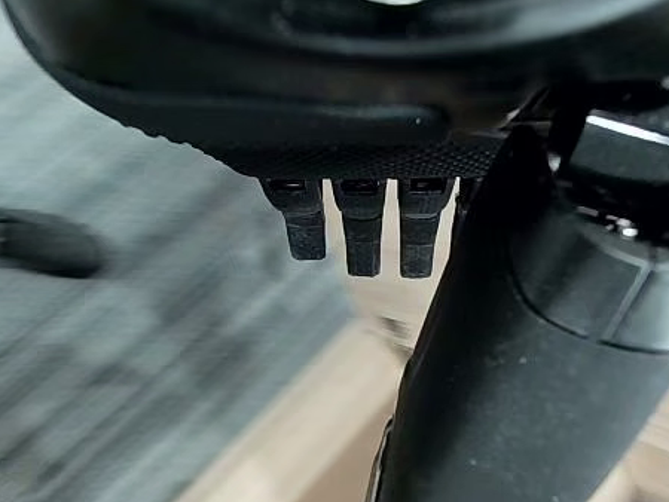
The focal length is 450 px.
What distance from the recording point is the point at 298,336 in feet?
2.319

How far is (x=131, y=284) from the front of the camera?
0.605 meters

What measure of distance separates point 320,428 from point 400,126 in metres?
0.670

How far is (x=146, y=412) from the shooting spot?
63.2cm

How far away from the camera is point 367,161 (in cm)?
8.6

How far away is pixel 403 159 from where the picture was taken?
0.084 metres

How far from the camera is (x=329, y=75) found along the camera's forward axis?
0.171 ft

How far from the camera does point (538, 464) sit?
60 mm

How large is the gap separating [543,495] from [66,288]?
2.044 ft

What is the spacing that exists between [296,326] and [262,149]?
63.3 centimetres

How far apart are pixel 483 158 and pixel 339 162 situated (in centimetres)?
2.8

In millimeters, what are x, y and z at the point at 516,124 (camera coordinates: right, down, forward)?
(25, -17, 59)

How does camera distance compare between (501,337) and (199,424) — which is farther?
(199,424)

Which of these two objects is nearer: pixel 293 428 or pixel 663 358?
pixel 663 358

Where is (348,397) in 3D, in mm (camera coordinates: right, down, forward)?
(23, 223, 680)

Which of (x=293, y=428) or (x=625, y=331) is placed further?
(x=293, y=428)

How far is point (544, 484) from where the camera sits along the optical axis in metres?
0.061
